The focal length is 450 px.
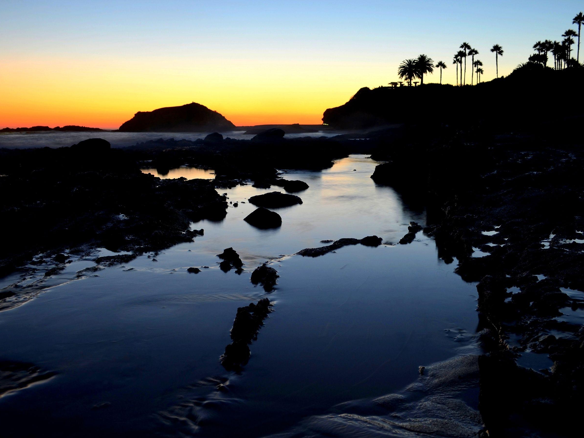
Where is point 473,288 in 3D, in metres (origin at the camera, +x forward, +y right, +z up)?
(10.61, 4.29, -1.65)

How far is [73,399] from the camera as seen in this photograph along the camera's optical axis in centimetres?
661

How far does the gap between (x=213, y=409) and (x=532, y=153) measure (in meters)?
28.1

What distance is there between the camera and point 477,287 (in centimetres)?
975

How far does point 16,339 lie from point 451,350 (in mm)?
7824

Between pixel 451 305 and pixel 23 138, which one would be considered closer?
pixel 451 305

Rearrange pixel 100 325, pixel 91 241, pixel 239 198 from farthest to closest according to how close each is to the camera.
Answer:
pixel 239 198, pixel 91 241, pixel 100 325

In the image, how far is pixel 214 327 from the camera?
29.2 ft

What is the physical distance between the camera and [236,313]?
9.31m

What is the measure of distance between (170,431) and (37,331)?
4444 millimetres

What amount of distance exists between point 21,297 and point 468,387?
31.5 ft

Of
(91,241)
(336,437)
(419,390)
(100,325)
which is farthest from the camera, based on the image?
(91,241)

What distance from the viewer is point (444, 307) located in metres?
9.62

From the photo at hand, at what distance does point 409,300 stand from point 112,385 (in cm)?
631

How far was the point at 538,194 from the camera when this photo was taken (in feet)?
54.6

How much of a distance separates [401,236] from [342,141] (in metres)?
60.4

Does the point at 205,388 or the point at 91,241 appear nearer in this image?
the point at 205,388

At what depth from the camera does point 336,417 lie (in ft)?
19.5

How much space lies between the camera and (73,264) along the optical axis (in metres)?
13.0

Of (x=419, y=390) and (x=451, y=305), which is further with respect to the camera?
(x=451, y=305)

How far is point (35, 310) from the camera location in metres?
9.74

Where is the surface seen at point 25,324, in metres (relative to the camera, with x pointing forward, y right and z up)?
(9.07, -5.23, -2.07)

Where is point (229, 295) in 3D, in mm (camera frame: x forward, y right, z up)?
(10554, -1439, -1779)
